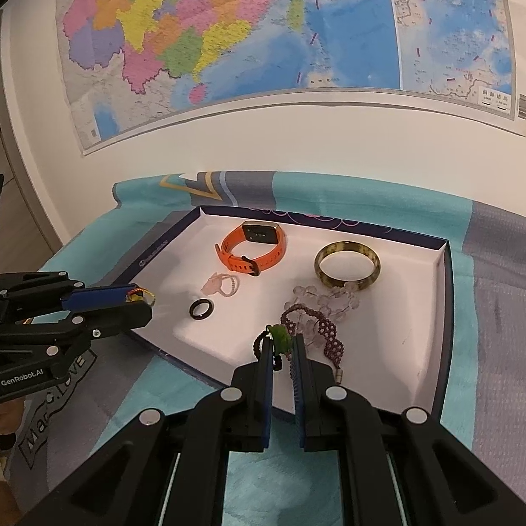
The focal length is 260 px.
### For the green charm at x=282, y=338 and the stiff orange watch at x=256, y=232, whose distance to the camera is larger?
stiff orange watch

